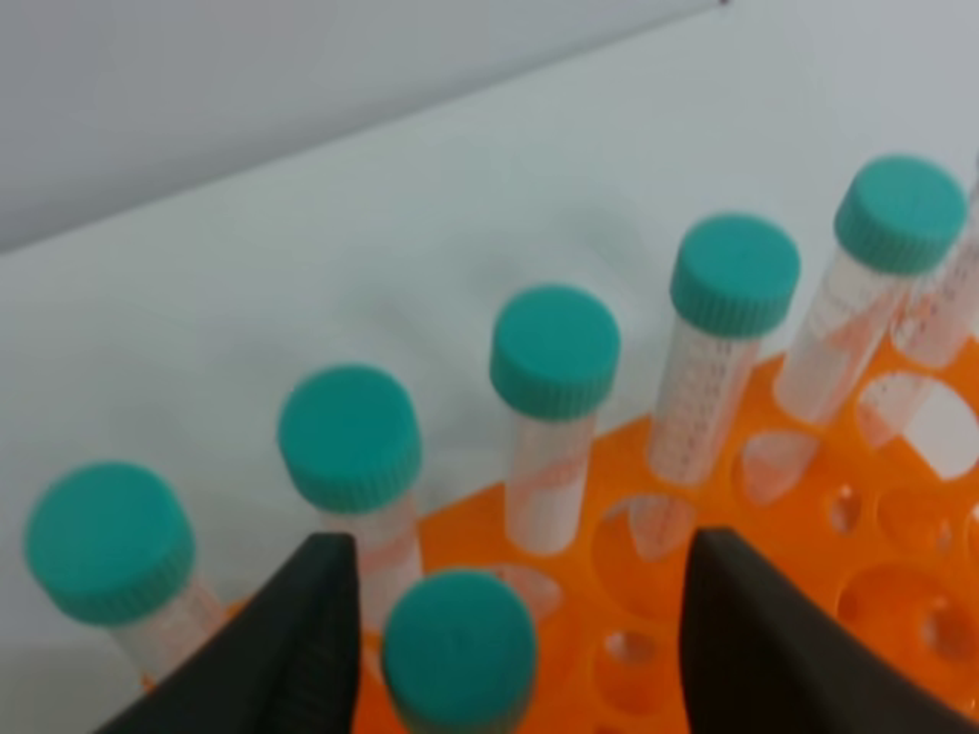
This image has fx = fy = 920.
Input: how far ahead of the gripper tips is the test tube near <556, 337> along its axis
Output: 4.6 centimeters
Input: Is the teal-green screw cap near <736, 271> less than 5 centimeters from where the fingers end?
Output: No
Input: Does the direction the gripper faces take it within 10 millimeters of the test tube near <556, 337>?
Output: No
